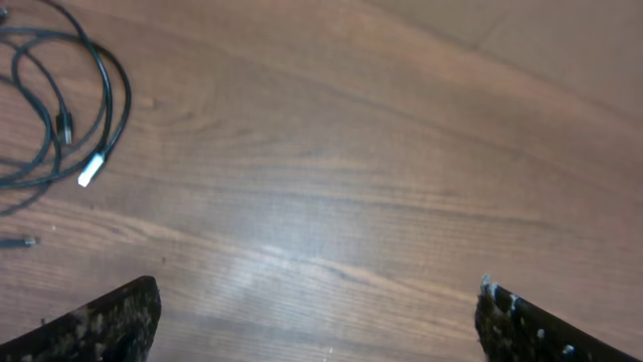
how far left or right do the fingers have to go to be in line with the small plug at pixel (63, 119)
Reply in plain English.

23.4cm to the left or so.

What's the camera depth reading for the small plug at pixel (63, 119)? Reply in plain English.

The camera is 29.2cm from the small plug at pixel (63, 119).

